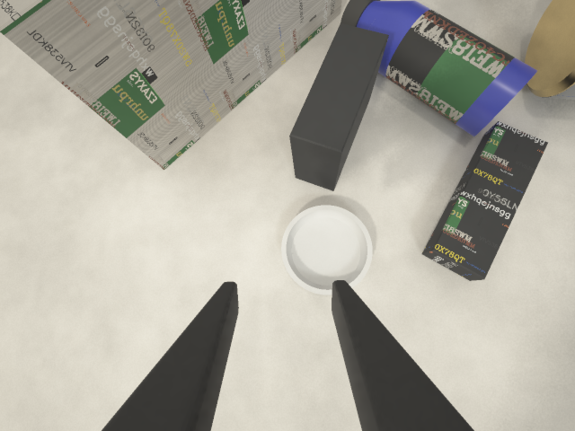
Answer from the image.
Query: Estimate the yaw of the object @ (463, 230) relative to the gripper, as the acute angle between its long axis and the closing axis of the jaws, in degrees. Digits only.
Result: 57
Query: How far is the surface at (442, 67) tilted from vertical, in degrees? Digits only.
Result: 45
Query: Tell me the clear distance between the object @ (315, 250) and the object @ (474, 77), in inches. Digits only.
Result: 4
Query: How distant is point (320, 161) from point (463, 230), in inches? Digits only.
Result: 4
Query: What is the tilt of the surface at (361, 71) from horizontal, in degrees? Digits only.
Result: 0
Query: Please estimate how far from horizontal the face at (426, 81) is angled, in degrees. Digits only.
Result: 73
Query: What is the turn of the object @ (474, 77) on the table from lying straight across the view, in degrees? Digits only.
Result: 44
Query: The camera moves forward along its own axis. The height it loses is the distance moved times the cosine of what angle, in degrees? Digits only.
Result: 16
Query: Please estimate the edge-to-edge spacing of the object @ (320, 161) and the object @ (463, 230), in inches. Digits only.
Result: 3
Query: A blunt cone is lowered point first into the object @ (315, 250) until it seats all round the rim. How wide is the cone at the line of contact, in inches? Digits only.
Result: 2
